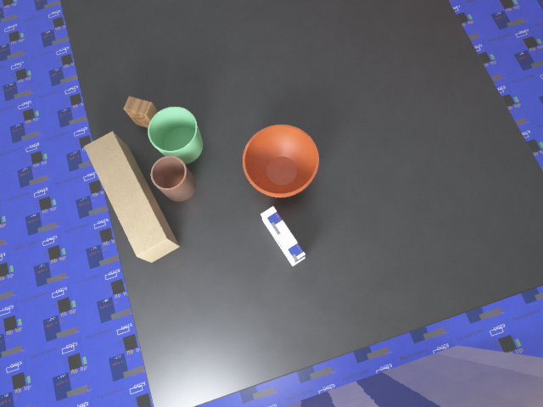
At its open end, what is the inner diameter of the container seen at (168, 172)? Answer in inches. 2 inches
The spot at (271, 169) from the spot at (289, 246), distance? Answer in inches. 6 inches
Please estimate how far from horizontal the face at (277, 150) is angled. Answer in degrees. 43 degrees
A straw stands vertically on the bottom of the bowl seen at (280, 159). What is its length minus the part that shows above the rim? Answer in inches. 2 inches
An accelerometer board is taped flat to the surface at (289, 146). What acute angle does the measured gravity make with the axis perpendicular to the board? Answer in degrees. 49 degrees
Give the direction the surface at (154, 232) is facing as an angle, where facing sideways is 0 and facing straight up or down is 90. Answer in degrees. 90 degrees
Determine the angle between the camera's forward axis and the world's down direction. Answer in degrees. 16 degrees
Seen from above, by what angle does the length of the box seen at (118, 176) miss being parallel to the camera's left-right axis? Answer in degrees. 60 degrees
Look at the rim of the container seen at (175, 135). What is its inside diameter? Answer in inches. 3 inches
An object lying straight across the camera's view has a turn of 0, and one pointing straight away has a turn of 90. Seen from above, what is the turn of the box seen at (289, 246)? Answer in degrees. 57 degrees
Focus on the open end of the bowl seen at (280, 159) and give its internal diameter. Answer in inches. 5 inches
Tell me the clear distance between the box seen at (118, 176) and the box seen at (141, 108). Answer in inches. 2 inches
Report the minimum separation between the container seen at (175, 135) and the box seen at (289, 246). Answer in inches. 7 inches
